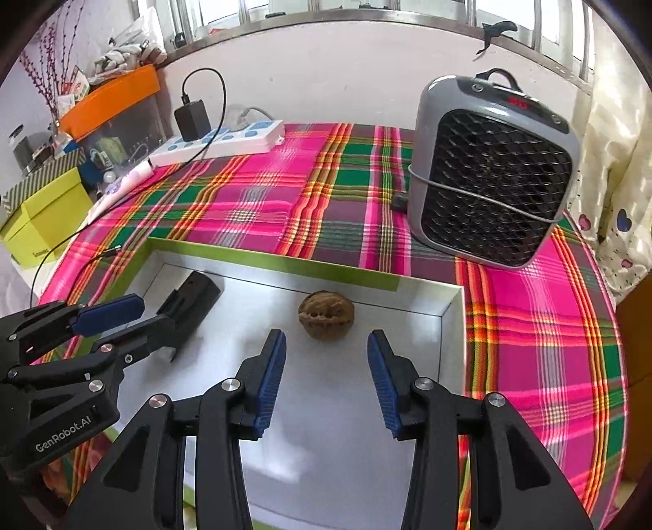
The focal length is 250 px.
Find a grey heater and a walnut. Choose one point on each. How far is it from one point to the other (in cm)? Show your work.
Grey heater: pixel (494, 166), depth ≈ 11.0 cm
Walnut: pixel (327, 315), depth ≈ 13.4 cm
Offset in the image plane ≈ 12.8 cm
Depth offset = 13.4 - 11.0 = 2.4 cm
Distance = sqrt(offset in the image plane^2 + depth offset^2) = sqrt(12.8^2 + 2.4^2) = 13.0 cm
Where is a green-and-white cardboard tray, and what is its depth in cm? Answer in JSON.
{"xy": [327, 464], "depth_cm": 10.4}
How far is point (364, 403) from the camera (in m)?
0.124
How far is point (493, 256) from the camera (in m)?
0.151
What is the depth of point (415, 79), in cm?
31.8
